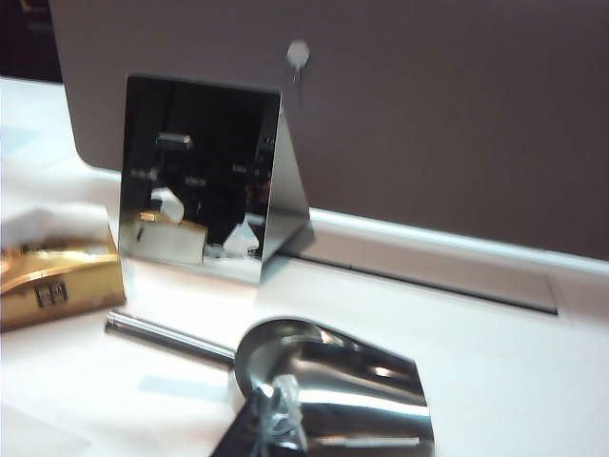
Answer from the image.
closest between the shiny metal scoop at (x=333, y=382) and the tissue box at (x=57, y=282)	shiny metal scoop
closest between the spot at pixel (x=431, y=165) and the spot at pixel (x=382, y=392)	spot at pixel (x=382, y=392)
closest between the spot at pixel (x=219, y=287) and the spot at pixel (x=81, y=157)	spot at pixel (x=219, y=287)
